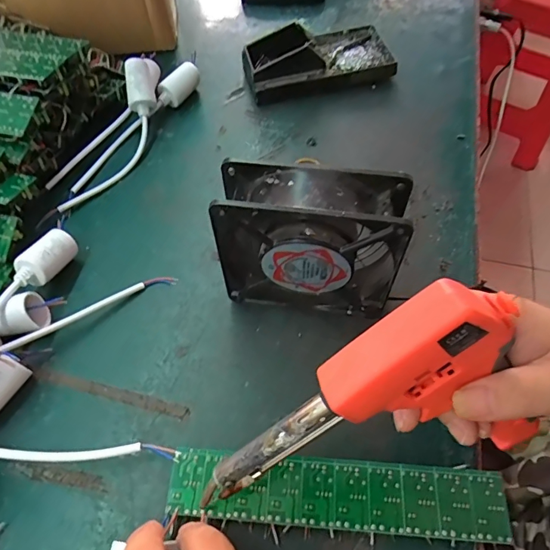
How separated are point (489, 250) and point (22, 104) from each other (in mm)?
1176

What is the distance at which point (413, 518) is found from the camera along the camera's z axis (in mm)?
265

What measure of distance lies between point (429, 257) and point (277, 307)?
0.444 ft

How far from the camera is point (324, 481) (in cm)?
27.6

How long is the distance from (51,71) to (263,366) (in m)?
0.314

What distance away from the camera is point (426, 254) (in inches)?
14.80

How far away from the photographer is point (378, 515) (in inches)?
10.49

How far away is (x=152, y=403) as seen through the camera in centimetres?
31.9

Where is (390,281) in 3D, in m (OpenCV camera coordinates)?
(0.079, 0.004, 0.305)

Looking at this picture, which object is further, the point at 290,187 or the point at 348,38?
the point at 348,38

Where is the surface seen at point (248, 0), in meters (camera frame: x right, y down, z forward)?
(-0.035, -0.357, 0.581)

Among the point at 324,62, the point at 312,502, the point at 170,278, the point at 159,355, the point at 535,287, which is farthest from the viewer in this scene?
the point at 535,287

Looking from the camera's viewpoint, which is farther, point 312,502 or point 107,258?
point 107,258

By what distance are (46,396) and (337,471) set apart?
212 millimetres

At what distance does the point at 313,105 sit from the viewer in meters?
0.471

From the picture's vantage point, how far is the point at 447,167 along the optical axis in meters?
0.430

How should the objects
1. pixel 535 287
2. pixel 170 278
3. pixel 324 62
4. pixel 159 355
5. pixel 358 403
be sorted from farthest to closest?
1. pixel 535 287
2. pixel 324 62
3. pixel 170 278
4. pixel 159 355
5. pixel 358 403

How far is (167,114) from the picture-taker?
487 mm

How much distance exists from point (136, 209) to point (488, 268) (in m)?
1.124

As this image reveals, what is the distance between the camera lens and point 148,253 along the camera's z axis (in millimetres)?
384

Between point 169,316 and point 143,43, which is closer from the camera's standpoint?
point 169,316

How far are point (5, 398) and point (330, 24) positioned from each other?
53.1 centimetres

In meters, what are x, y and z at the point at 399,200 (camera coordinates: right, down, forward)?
(0.079, -0.047, 0.283)
